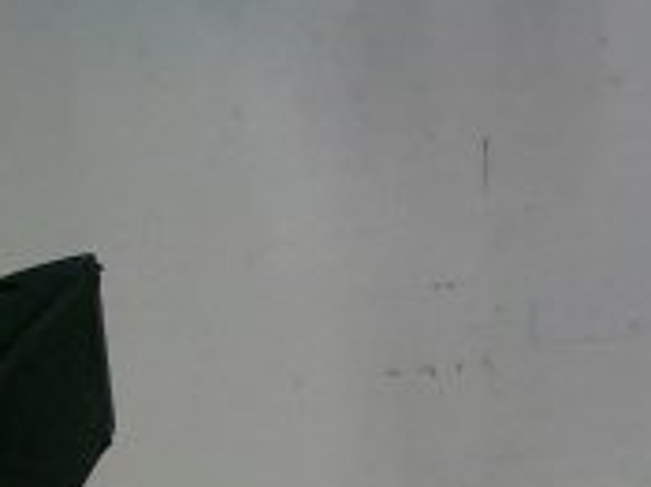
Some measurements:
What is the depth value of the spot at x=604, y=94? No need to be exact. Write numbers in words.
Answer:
twenty-four centimetres
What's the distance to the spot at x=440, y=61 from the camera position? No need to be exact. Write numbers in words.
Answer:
twenty-three centimetres
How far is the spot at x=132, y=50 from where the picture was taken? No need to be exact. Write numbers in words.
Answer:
twenty-three centimetres
